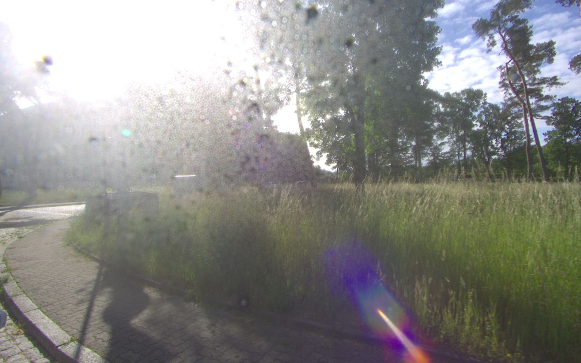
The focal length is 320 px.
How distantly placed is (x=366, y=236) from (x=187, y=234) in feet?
9.10

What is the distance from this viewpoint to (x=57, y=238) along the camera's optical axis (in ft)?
28.4

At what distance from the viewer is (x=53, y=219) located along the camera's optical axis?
1461 cm

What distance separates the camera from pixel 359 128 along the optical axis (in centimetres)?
1833

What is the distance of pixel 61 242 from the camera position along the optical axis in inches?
311

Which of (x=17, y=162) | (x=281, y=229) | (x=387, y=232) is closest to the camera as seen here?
(x=387, y=232)

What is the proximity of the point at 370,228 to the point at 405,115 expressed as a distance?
14440mm

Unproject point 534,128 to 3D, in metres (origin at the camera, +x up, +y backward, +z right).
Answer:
(5.65, -35.88, 27.25)

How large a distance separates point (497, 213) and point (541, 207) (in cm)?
65

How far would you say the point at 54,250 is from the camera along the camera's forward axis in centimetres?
701

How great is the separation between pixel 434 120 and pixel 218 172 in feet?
122

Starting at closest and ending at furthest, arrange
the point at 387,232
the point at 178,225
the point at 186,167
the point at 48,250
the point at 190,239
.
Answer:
the point at 387,232 < the point at 190,239 < the point at 178,225 < the point at 48,250 < the point at 186,167

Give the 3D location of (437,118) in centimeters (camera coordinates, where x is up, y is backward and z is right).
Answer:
(820, -4341, 1984)

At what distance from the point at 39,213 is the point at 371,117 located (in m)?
18.9

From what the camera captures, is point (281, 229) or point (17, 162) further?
point (17, 162)

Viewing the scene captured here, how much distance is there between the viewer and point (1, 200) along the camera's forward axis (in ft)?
76.6

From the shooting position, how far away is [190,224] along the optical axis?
5414 millimetres

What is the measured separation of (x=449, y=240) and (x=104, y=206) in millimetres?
8536

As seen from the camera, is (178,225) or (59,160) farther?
(59,160)

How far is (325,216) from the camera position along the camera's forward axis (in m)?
4.75

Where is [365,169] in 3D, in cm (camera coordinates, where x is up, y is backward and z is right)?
(67, -1839, 429)

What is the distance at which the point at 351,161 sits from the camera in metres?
21.0

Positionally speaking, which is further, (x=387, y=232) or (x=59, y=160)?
(x=59, y=160)
